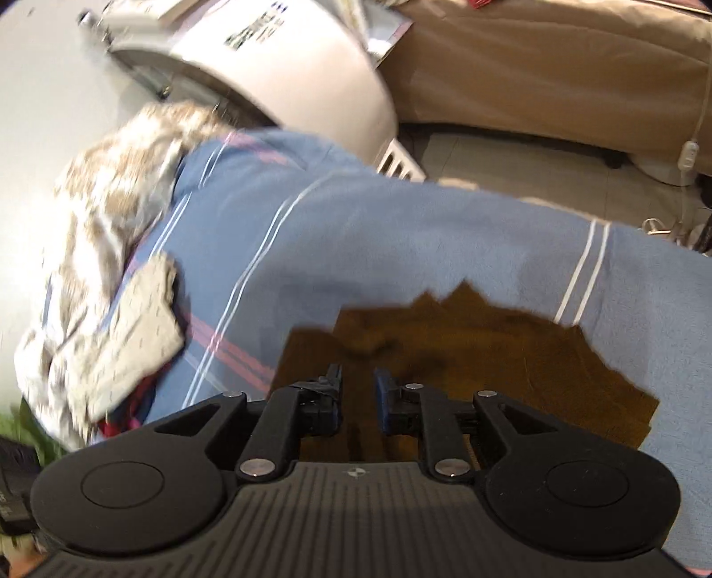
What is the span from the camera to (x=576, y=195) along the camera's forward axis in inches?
29.94

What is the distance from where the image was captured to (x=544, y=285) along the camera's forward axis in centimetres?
19.4

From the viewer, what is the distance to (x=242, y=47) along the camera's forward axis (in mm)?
523

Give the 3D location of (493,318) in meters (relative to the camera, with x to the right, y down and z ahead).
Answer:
(0.084, 0.020, 0.186)

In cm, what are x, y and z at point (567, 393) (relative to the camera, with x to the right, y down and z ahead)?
(11.7, 6.0, 14.5)

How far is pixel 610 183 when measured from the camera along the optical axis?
710 millimetres

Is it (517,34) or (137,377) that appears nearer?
(137,377)

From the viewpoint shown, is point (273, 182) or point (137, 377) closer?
point (137, 377)

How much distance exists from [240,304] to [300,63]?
58.2cm

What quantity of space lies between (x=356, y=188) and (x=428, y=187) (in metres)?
0.076

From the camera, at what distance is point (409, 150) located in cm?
109.8

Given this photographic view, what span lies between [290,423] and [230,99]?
0.712 m

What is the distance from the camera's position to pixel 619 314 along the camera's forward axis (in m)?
0.162

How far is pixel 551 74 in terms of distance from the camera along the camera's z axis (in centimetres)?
57.8

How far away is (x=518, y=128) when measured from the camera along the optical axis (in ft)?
2.644

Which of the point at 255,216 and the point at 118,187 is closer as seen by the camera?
the point at 255,216

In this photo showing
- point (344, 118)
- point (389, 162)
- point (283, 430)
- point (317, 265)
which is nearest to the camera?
point (283, 430)

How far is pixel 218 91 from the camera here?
565 millimetres

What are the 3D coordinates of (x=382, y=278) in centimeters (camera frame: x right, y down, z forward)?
(2.2, -0.5, 26.1)

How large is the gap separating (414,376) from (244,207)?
0.330m

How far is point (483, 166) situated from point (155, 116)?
93.7cm

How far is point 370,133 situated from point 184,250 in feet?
1.917

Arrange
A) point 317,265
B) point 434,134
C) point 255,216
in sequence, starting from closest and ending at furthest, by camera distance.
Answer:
point 317,265 → point 255,216 → point 434,134
